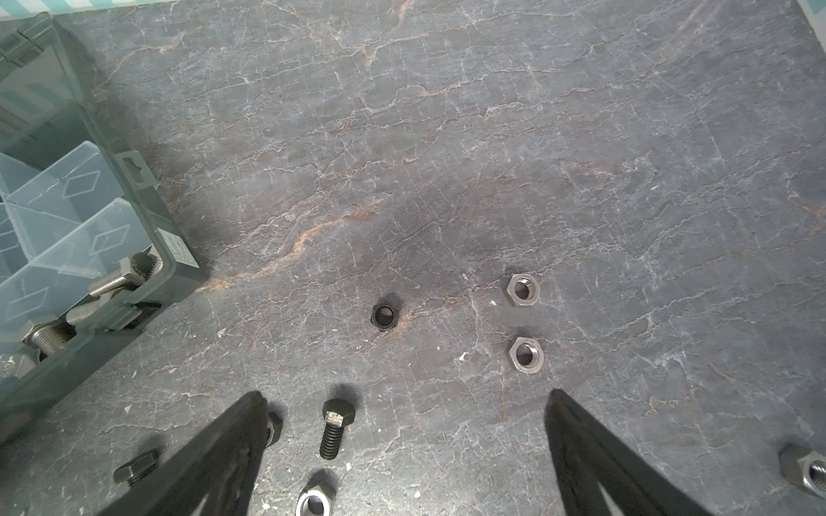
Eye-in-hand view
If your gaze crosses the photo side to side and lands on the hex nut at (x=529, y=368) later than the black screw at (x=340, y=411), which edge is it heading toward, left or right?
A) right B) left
A
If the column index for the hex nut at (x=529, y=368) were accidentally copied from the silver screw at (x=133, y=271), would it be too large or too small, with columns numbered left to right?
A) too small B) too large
A
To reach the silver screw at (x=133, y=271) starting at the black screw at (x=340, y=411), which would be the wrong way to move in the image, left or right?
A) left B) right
B
